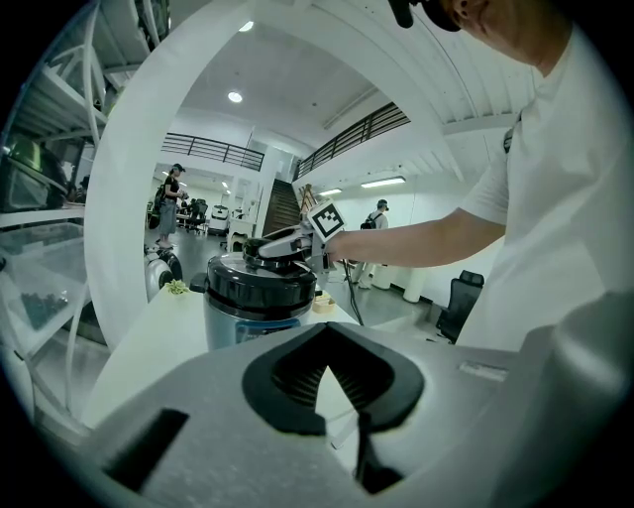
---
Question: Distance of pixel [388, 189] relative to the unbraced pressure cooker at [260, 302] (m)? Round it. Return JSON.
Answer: {"answer_m": 4.09}

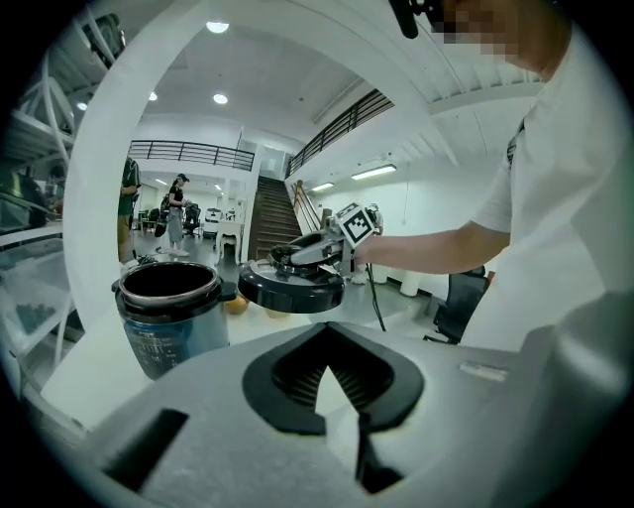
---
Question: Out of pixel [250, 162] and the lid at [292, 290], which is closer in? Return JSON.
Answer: {"answer": "lid at [292, 290]"}

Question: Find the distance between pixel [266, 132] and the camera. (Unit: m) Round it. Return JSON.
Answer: {"answer_m": 5.19}

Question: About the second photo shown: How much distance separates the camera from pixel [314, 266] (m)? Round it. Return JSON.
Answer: {"answer_m": 0.34}

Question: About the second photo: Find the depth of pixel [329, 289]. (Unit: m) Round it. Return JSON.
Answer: {"answer_m": 0.28}

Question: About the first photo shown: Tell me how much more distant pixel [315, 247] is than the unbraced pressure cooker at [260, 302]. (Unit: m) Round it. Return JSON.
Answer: {"answer_m": 0.08}

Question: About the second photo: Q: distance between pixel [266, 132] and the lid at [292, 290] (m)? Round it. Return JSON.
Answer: {"answer_m": 7.49}

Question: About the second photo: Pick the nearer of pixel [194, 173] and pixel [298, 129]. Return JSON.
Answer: {"answer": "pixel [194, 173]"}

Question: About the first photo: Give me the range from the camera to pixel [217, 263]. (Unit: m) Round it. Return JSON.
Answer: {"answer_m": 0.25}

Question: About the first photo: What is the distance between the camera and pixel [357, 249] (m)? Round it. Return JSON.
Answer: {"answer_m": 0.34}

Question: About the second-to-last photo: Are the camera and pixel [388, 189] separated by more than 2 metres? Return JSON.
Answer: {"answer": true}

